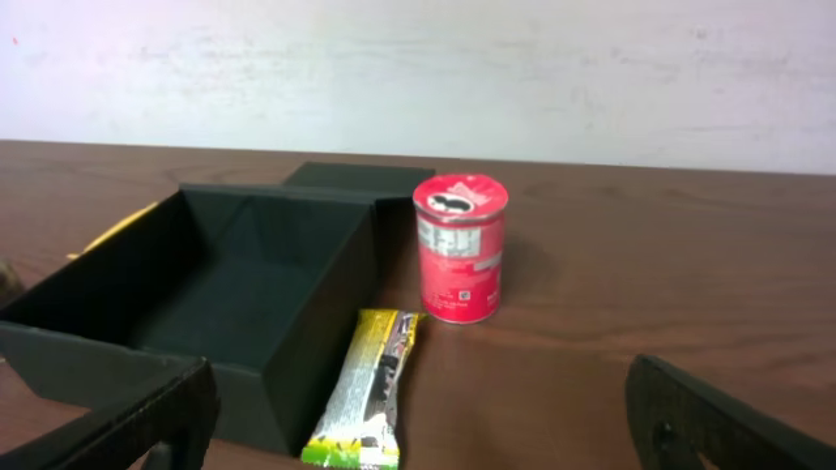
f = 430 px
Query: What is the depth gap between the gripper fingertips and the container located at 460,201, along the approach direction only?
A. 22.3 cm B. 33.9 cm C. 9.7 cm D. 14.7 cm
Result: A
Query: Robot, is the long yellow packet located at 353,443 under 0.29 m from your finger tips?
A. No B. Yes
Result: B
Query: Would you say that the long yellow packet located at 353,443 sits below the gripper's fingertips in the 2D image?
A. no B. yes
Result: B
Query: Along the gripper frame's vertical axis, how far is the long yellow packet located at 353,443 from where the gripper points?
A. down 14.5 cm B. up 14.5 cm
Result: A
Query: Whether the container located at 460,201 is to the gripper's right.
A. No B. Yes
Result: B
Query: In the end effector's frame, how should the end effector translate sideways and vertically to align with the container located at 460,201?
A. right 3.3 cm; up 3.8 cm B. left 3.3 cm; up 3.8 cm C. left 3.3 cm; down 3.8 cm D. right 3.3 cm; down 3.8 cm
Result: D
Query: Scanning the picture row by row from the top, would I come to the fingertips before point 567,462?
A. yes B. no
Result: A
